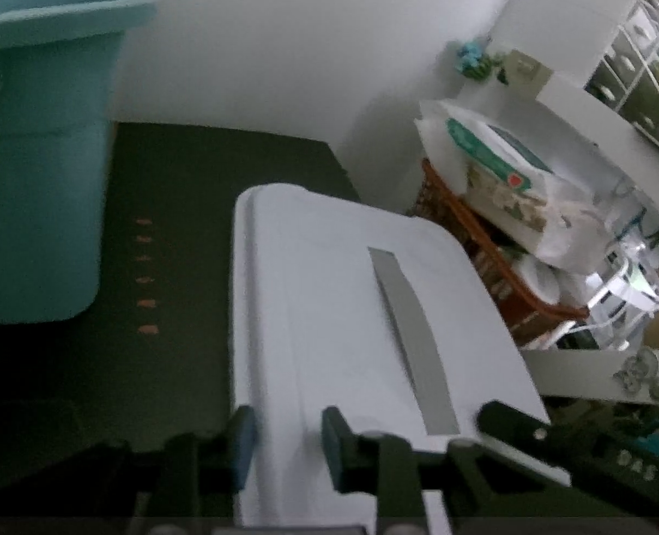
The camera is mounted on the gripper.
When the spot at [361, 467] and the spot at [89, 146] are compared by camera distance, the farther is the spot at [89, 146].
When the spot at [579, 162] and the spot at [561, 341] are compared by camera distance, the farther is the spot at [561, 341].
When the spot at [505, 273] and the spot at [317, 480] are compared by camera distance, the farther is the spot at [505, 273].
